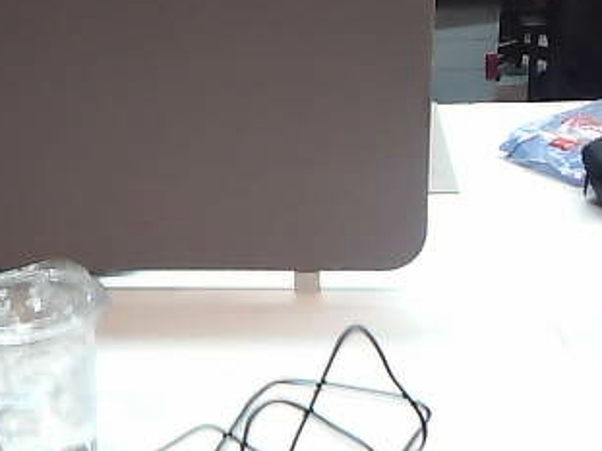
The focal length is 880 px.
Input: In terms of depth, which comes first from the camera: the point at (587, 380) or the point at (101, 322)?
Output: I'd say the point at (587, 380).
Input: How distant is the point at (223, 285) from the point at (587, 380)?
Output: ~0.326 m
Input: Checking: how far is the point at (482, 190) from the point at (210, 117)?
Output: I get 0.421 m.
Input: Taking 0.3 m as the threshold, is the point at (206, 109) beyond it from the camera? Yes or no?
Output: Yes.
Input: From where this photo was taken, how far away is the point at (482, 190)?
Output: The depth is 1.012 m.
Input: So how far is the point at (150, 330) from the point at (206, 109)?
Output: The distance is about 0.181 m.
